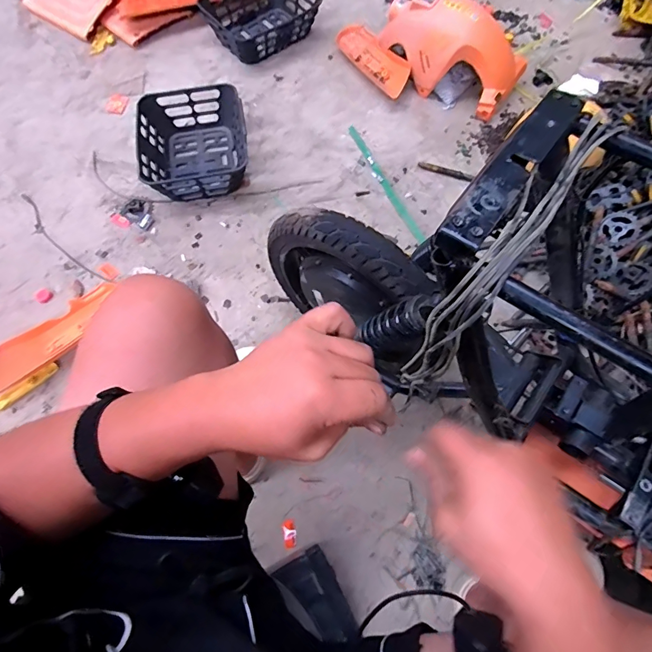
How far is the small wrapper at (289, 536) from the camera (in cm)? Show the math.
Edge pixels: (287, 519), (291, 549)
True span ≈ 5.8 cm
Apparent span = √((291 - 287)² + (549 - 519)²) = 30 px
Focal length ≈ 420 px
Distance from the camera = focal length · true span / apparent span = 420 · 5.8 / 30 = 81.2 cm
